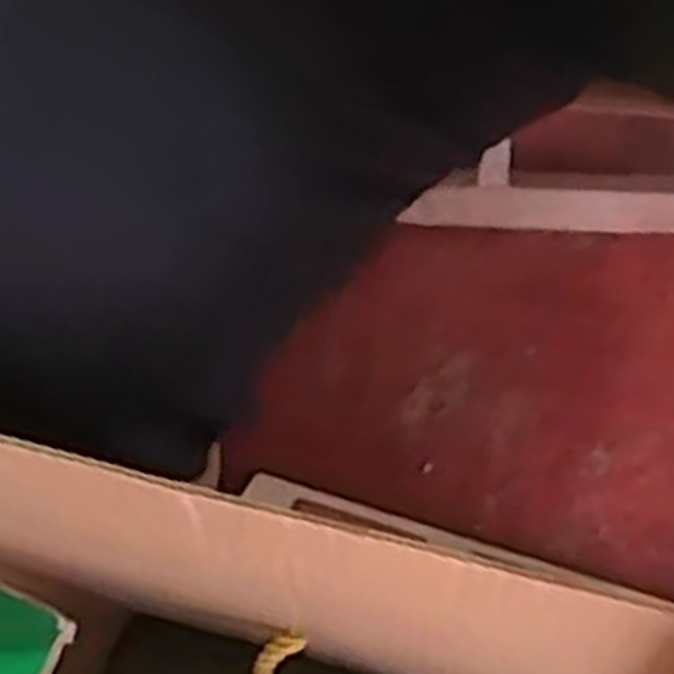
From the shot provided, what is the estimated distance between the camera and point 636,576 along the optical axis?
2.179ft

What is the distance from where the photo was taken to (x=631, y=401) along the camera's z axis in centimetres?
69.6

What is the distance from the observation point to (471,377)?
71.1cm

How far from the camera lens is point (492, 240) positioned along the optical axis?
732 mm

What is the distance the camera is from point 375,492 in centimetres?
69.5

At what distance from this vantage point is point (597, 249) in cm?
72.1

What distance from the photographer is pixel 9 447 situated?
9.76 inches

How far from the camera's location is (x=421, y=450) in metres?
0.701

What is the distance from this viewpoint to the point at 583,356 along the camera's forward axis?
27.81 inches
